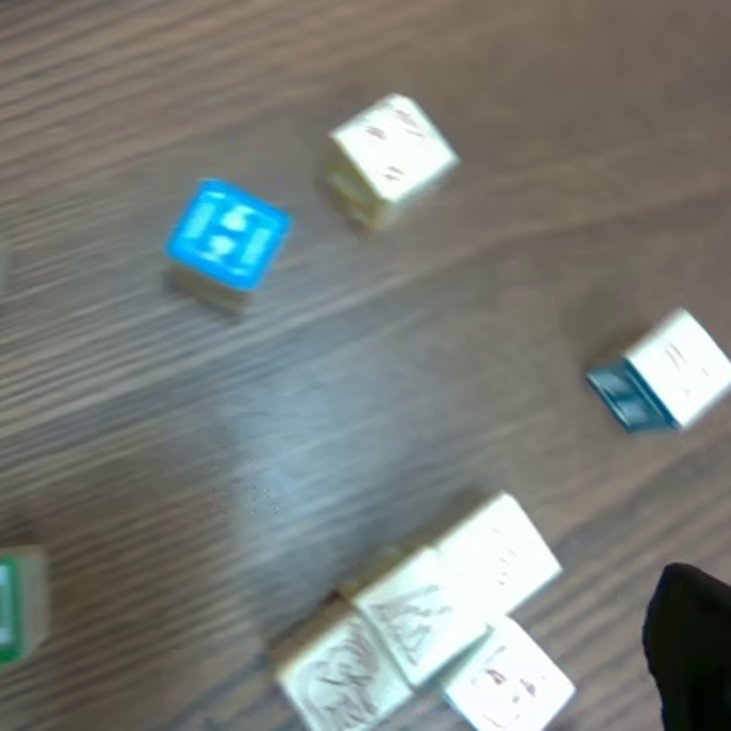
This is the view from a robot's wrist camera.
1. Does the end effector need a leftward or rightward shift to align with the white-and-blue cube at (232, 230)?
The side of the gripper that the white-and-blue cube at (232, 230) is on is the left.
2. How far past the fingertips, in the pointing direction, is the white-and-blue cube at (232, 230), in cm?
The approach depth from the fingertips to the white-and-blue cube at (232, 230) is about 13.7 cm.
